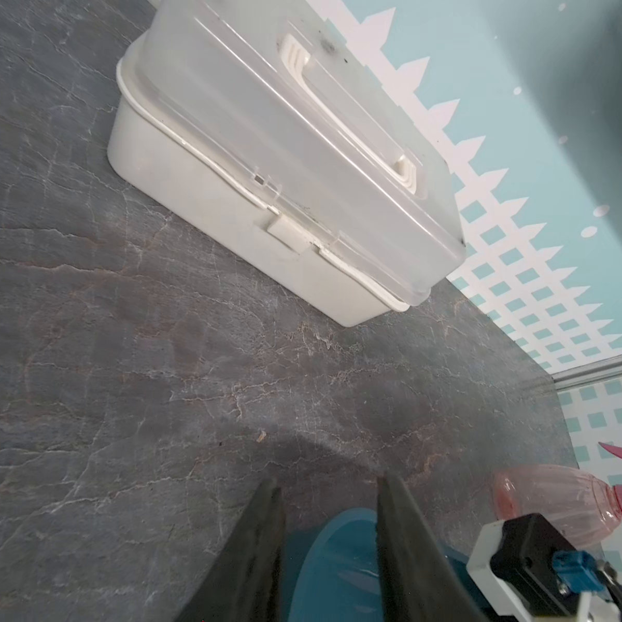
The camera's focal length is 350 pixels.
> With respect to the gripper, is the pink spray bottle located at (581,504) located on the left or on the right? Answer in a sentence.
The lateral correction needed for the pink spray bottle located at (581,504) is to the right.
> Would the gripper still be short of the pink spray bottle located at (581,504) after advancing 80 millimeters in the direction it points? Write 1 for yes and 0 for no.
1
